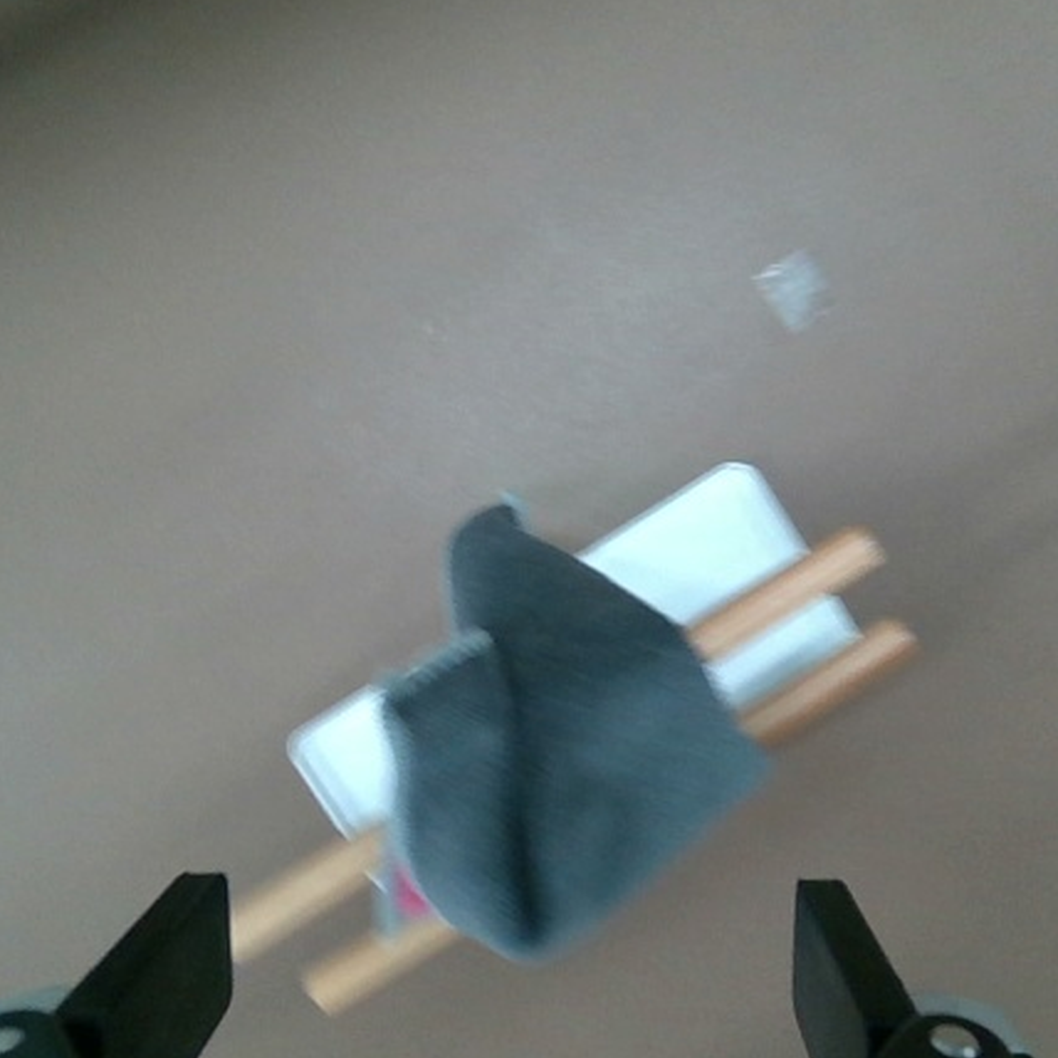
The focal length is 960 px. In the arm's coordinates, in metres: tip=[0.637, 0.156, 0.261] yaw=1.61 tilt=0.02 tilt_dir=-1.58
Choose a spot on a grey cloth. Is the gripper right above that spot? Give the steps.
Grey cloth: at (572, 747)
Spot straight below the gripper: (548, 711)
Gap right in the picture ≈ 0.007 m
Gap up in the picture ≈ -0.010 m
Picture right, in the arm's axes = (cos(yaw), sin(yaw)) = (cos(1.61), sin(1.61)) = (-0.039, 0.999)
Picture up, in the arm's axes = (-sin(yaw), cos(yaw)) = (-0.999, -0.039)
Move = gap right × picture right + gap up × picture up = 0.007 × (-0.039, 0.999) + (-0.010) × (-0.999, -0.039) = (0.010, 0.007) m
Target = tip + move = (0.637, 0.156) + (0.010, 0.007) = (0.647, 0.163) m
Length of the move = √(0.010² + 0.007²) = 0.012 m
Lined up (within 0.02 m)? 0.012 < 0.02, so yes
